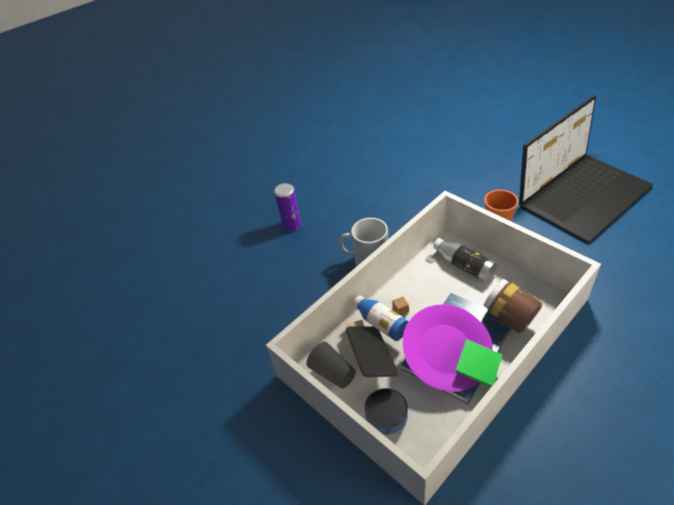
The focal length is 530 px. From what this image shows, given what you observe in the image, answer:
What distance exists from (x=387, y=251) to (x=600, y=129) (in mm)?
891

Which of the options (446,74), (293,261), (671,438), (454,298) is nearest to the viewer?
(671,438)

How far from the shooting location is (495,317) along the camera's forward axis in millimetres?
1174

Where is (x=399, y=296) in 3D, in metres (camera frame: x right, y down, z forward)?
(0.150, 0.106, 1.266)

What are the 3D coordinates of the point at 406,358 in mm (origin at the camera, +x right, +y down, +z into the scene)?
(141, 216, 1077)

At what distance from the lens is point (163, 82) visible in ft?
7.09

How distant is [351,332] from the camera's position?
1.14 m

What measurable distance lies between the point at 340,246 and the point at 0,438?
2.803ft

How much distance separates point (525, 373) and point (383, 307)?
1.030 ft

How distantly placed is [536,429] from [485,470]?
131mm

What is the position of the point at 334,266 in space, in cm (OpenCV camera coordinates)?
(-0.5, 3.6, 136.0)

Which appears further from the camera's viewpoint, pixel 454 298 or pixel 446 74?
pixel 446 74

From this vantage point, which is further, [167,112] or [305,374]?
[167,112]

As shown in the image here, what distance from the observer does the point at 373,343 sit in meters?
1.11

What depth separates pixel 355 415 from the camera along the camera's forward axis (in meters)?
0.94

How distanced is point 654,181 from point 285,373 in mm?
1130

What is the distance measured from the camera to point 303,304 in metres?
1.28

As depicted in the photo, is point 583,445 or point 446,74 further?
point 446,74

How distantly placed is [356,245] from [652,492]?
0.75 meters

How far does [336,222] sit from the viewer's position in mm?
1473

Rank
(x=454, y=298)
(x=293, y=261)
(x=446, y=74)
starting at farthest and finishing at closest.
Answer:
(x=446, y=74), (x=293, y=261), (x=454, y=298)

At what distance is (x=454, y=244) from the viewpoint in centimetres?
129.2

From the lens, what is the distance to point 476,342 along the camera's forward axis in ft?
3.65
